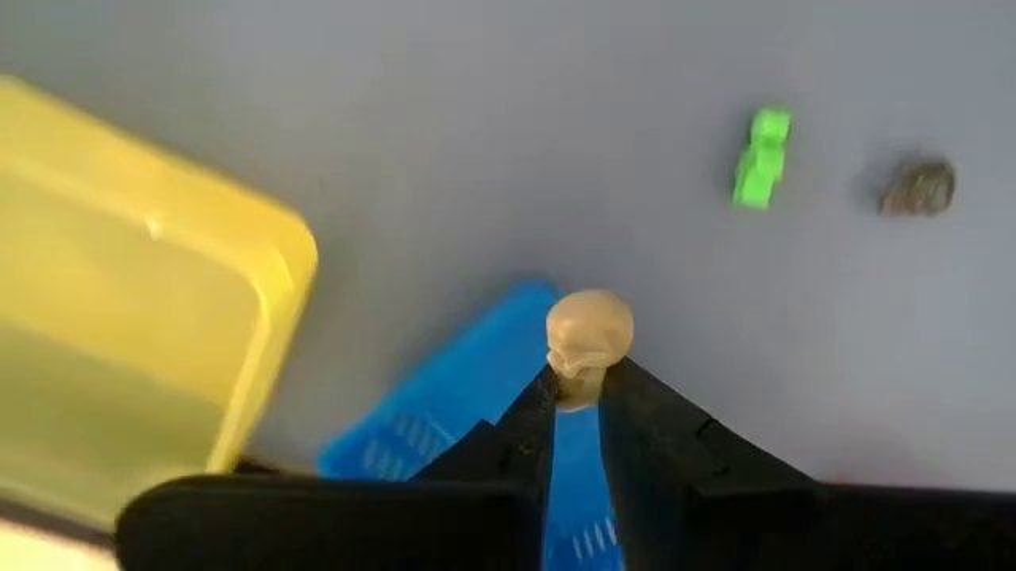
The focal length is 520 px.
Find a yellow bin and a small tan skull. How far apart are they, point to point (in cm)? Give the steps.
Yellow bin: at (156, 262), depth ≈ 21.9 cm
Small tan skull: at (591, 324), depth ≈ 9.7 cm
Offset across the image ≈ 16.9 cm
Depth offset = 21.9 − 9.7 = 12.2 cm
Distance = √(offset across the image² + depth offset²) = √(16.9² + 12.2²) = 20.8 cm
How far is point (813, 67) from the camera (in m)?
0.187
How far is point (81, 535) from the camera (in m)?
0.266
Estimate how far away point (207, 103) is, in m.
0.196
